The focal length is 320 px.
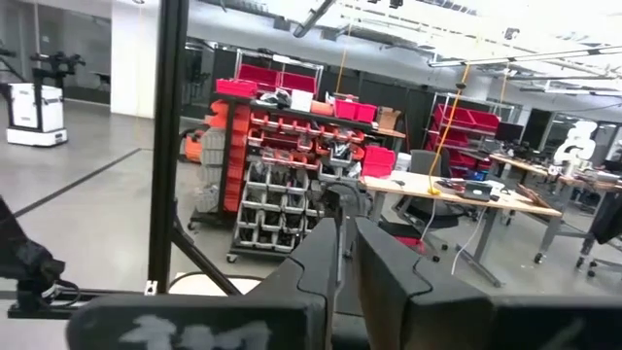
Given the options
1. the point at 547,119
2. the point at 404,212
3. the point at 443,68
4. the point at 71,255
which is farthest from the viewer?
the point at 443,68

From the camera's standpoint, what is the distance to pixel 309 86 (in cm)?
381.7

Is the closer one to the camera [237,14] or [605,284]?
[605,284]

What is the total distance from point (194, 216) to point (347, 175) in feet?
4.570

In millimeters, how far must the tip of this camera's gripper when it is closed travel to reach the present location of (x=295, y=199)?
2254

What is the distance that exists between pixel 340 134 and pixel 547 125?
3823mm

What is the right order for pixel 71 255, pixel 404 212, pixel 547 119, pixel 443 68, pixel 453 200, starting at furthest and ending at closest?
pixel 443 68 → pixel 547 119 → pixel 404 212 → pixel 453 200 → pixel 71 255

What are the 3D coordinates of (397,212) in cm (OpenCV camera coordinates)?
(83.8, 35.5, 309.9)

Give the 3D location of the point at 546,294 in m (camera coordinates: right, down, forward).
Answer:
(2.112, 1.058, 2.794)

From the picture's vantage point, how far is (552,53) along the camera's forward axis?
4406 mm

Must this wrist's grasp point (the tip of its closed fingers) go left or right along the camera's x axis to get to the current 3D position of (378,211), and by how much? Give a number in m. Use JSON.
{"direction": "right", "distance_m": 0.570}

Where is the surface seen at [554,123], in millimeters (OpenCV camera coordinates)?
(3400, -737, 4355)

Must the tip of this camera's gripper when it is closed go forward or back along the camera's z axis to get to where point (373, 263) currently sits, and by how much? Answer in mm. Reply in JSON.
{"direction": "back", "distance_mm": 30}

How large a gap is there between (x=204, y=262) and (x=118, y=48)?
18.679 ft

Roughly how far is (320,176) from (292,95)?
1.983 ft

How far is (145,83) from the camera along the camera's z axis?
518.1cm

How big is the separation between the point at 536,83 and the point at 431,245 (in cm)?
360.6

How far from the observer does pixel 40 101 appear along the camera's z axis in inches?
142.83

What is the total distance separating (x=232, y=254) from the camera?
232.0 centimetres

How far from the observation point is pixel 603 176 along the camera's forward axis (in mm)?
3291

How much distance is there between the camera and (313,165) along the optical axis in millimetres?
2311

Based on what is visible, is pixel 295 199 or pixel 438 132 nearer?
pixel 295 199

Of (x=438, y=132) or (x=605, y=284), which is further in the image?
(x=438, y=132)

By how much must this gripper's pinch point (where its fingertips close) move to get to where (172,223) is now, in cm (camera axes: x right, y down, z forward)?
(-29.1, 7.5, 51.9)

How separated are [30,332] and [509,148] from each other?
511.7 cm

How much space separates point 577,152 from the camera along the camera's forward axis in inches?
123.09

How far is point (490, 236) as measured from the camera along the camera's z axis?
9.781 feet
